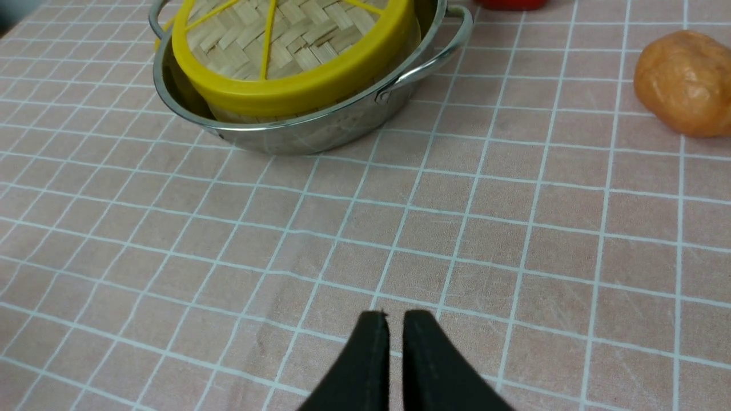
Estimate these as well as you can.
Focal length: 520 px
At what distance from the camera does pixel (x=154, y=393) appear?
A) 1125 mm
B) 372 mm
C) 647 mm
B)
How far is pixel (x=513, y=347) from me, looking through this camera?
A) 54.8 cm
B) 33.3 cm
B)
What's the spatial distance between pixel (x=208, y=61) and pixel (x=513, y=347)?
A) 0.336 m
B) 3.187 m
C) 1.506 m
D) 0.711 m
A)
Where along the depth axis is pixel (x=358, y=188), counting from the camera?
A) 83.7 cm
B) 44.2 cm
B)
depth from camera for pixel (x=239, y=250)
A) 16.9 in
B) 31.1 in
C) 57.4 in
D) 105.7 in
A)
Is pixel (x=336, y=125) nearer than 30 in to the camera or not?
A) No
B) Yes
B)
